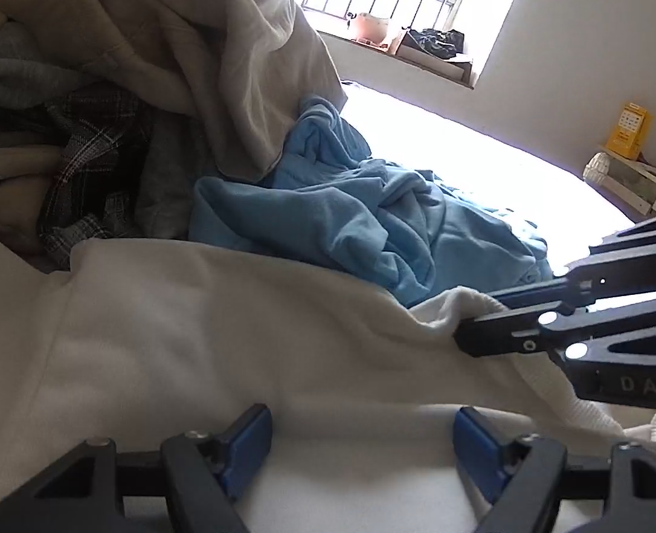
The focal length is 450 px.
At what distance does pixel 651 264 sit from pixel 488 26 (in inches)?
85.14

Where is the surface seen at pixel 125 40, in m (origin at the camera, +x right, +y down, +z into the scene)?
(-0.103, -0.115, 0.190)

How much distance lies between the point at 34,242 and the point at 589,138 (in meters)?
2.326

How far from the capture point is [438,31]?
215.5 cm

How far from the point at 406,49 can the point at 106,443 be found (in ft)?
7.024

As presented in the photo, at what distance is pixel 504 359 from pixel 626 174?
208.6 centimetres

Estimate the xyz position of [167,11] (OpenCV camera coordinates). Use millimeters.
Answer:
(-81, -129, 190)

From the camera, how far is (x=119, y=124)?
0.708 feet

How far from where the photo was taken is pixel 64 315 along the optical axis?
127 millimetres

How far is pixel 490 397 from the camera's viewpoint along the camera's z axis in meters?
0.171

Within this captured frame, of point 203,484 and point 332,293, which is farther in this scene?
point 332,293

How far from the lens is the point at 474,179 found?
587 millimetres

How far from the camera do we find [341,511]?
115 mm

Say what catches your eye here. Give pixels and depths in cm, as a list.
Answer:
- cream sweatshirt [214, 332]: 15.5 cm

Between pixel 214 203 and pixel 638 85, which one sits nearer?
pixel 214 203

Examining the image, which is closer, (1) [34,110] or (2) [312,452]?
(2) [312,452]

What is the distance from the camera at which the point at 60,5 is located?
0.170 meters

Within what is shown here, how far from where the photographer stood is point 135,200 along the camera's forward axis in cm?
23.5
